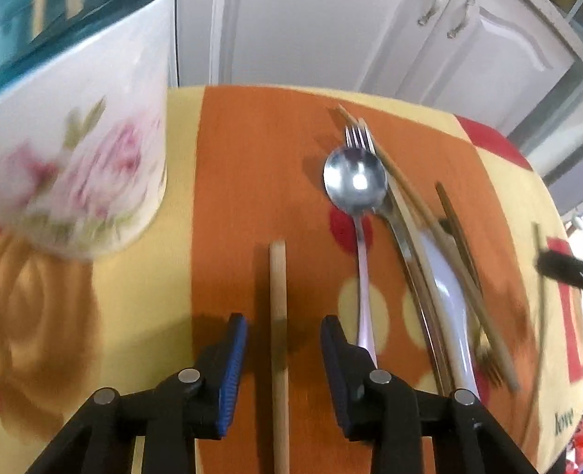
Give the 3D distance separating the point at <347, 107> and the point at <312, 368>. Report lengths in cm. Around 19.6 centimetres
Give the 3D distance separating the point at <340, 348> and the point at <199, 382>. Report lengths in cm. Around 4.9 centimetres
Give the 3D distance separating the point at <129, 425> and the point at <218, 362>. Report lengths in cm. Around 3.6 centimetres
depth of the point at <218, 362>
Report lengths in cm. Around 8.4 centimetres
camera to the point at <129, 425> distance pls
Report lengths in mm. Around 57 millimetres
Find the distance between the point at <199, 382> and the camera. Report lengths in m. Around 0.072 metres
